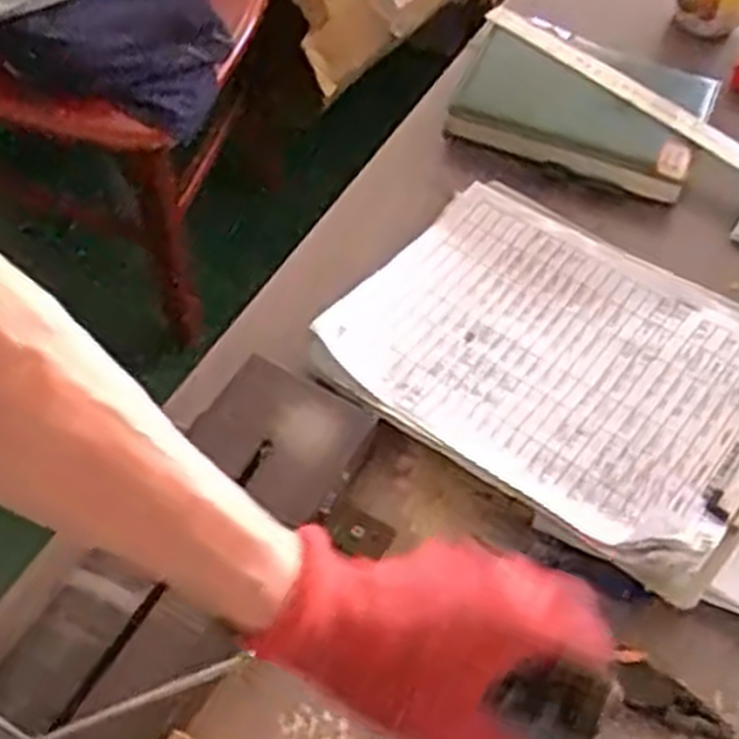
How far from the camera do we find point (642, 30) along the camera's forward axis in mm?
981

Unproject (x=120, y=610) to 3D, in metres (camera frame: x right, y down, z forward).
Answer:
(-0.143, 0.138, 0.591)

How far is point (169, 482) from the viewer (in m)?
0.41

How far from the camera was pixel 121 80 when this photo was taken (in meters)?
1.18

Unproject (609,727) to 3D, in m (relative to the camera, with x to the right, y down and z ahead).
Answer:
(0.140, 0.209, 0.601)

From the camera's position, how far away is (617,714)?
0.60 metres

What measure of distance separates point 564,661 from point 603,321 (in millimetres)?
353

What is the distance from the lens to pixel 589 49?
2.902 feet

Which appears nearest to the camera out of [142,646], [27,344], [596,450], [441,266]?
[27,344]

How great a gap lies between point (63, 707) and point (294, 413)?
0.23 metres

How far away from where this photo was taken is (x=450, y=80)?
889mm

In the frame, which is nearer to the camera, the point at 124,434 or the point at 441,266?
the point at 124,434

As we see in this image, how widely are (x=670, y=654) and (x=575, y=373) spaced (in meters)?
0.19

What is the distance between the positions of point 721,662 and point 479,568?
0.27 meters

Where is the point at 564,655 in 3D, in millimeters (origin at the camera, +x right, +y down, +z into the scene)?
(80, 117, 421)

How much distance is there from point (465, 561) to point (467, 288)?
0.34 metres

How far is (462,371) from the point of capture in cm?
71.1

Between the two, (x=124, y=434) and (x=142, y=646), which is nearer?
(x=124, y=434)

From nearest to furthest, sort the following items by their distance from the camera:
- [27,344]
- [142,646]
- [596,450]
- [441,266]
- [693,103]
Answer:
1. [27,344]
2. [142,646]
3. [596,450]
4. [441,266]
5. [693,103]

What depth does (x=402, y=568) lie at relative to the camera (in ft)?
1.44

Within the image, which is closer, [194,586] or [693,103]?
[194,586]

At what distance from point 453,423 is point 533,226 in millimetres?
182

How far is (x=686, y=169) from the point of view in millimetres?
804
